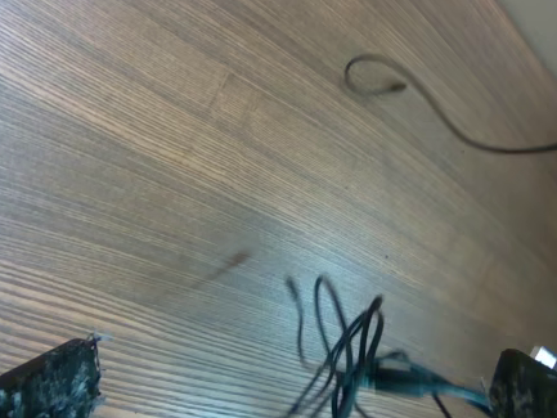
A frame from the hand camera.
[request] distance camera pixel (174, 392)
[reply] Estimated at 39.9 centimeters.
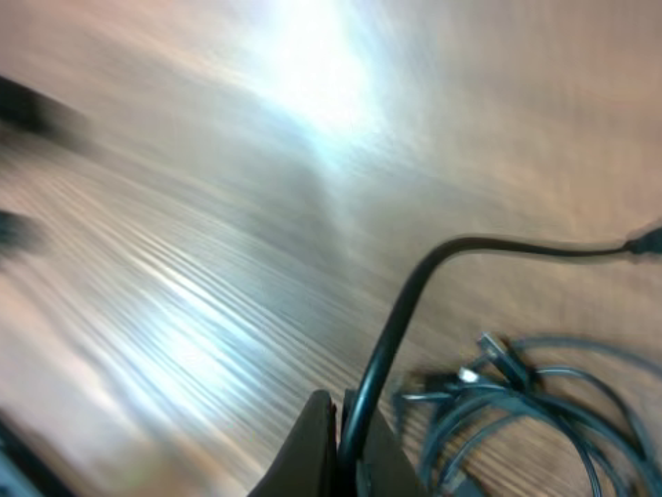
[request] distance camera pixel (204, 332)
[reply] Estimated at 31.6 centimeters.
